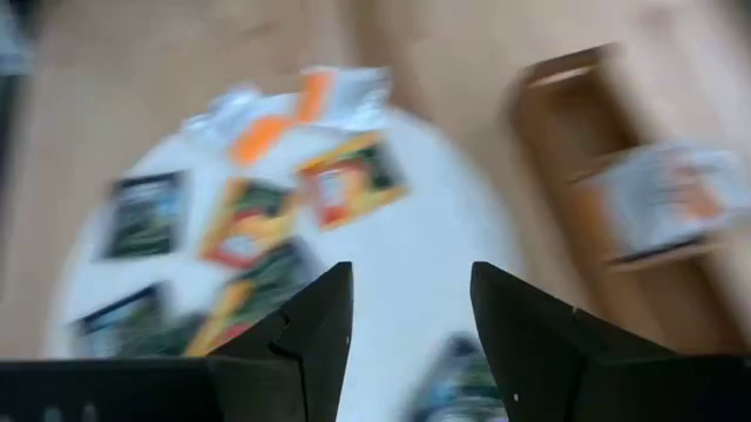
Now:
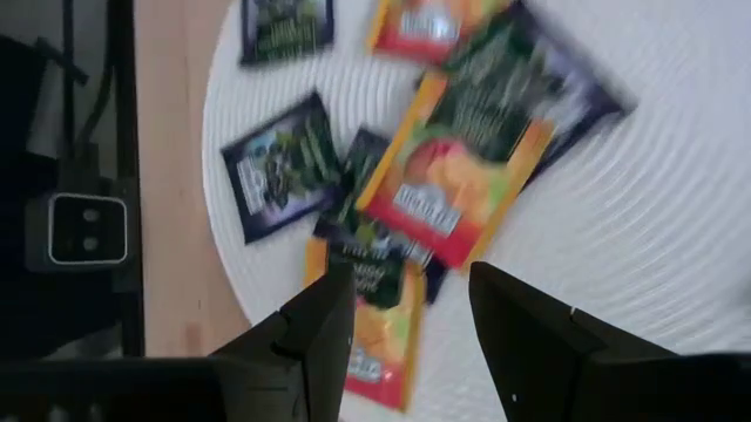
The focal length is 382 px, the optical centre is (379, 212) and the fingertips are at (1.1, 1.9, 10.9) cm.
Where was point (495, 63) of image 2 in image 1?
[280, 275]
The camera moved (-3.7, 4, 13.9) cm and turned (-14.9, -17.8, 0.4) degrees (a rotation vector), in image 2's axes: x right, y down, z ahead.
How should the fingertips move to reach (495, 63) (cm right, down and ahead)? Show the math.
Match in image 1: (280, 275)
Lens distortion: small
With the camera's turn undone = (280, 275) rotated by (14.9, 17.8, -0.4) degrees = (402, 174)
Parallax in y = 174 - 63 = 111 px
Pixels from centre = 174 - 212 = -38 px
Depth = (focal length · move down - pixels from centre · move ahead) / parallax = (382 · 4 - (-38) · 13.9) / 111 = (1528 - (-528.2)) / 111 = 2056.2 / 111 = 18.5 cm
Right of the camera = (x - centre x) · depth / focal length = (495 - 379) · 18.5 / 382 = 5.6 cm
Down from the camera = (y - centre y) · depth / focal length = (63 - 212) · 18.5 / 382 = -7.2 cm
From the fingertips = (right, down, depth) - fingertips = (5.6, -7.2, 18.5) - (1.1, 1.9, 10.9) = (4.5, -9.1, 7.6) cm
Between the fingers? no
